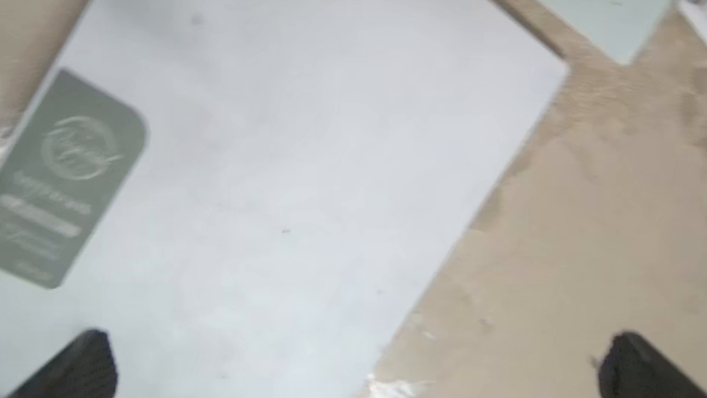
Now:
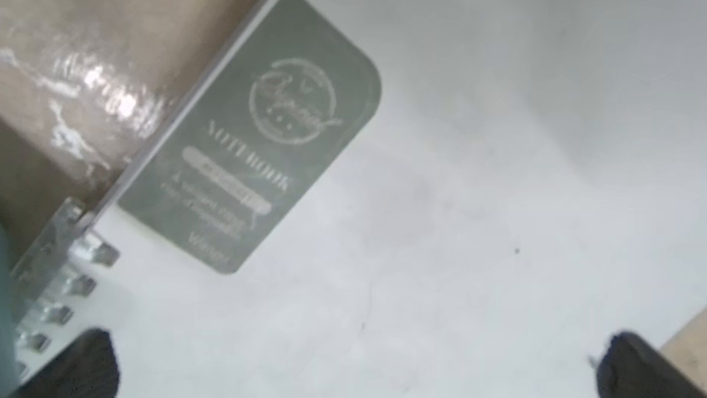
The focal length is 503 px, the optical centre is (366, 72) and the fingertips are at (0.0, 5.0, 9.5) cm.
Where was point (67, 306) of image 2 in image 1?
out of view
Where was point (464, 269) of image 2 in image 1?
[249, 252]
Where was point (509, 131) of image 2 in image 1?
[256, 142]
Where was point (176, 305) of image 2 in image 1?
[14, 321]
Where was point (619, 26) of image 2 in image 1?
[318, 57]
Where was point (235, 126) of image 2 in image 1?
[37, 173]
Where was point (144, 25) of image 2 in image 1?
out of view
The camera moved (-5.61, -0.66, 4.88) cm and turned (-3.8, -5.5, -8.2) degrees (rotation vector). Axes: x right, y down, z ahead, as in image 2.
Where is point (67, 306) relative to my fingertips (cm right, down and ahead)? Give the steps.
Same point in image 1: out of view, so can't triangulate
Depth ≈ 11.7 cm
Right of the camera ≈ -7.0 cm
Down from the camera ≈ 5.1 cm
Offset = (right, down, depth) − fingertips = (-7.0, 5.1, 11.7) − (0.0, 5.0, 9.5) = (-7.0, 0.1, 2.2) cm
Between the fingers? no
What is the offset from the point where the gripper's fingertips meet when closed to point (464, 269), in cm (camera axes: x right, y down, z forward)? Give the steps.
Same point in image 1: (249, 252)
Lens distortion: small
Without the rotation = (249, 252) rotated by (3.8, 5.5, 8.2) degrees = (280, 198)
Parallax in x = 280 − 464 = -184 px
Pixels from centre = 280 − 366 = -86 px
Depth = (focal length × move right − pixels from centre × move ahead) ÷ parallax = (503 × (-5.61) − (-86) × 4.88) ÷ (-184) = (-2821.83 − (-419.68)) ÷ (-184) = -2402.15 ÷ (-184) = 13.1 cm
Right of the camera ≈ 2.5 cm
Down from the camera ≈ 4.8 cm
Offset = (right, down, depth) − fingertips = (2.5, 4.8, 13.1) − (0.0, 5.0, 9.5) = (2.5, -0.2, 3.6) cm
Between the fingers? no
